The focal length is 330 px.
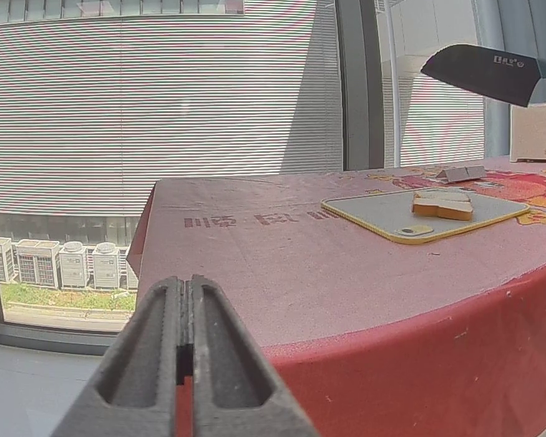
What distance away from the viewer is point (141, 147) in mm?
1069

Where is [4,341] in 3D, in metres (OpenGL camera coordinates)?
(-1.026, -0.593, -1.061)

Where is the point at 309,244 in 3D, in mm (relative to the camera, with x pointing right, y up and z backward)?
(38, -27, -357)

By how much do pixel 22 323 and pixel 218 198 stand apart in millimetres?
1229

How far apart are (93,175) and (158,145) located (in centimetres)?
26.5

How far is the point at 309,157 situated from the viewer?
1.268 metres

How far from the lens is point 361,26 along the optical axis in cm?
103.0

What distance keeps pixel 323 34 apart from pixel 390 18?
30.4cm

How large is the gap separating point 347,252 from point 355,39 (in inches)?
40.01

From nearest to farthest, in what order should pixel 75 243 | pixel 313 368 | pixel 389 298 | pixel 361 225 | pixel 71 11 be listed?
pixel 313 368 → pixel 389 298 → pixel 361 225 → pixel 71 11 → pixel 75 243

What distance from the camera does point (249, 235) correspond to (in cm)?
37.7

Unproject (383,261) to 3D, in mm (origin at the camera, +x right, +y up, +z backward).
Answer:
(100, -41, -312)

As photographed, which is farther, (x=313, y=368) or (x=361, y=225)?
(x=361, y=225)

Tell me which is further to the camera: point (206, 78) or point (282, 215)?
point (206, 78)

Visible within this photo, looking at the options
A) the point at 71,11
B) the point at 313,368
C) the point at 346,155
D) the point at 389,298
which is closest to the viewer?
the point at 313,368

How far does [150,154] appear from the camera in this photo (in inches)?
42.78

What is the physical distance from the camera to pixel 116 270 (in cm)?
118.4

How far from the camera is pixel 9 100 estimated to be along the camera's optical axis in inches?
34.16

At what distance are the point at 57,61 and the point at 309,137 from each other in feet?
3.245

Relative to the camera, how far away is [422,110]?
1314 mm

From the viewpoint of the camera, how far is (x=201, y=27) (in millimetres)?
1002

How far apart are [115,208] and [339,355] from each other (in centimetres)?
109.9

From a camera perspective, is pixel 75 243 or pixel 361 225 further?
pixel 75 243
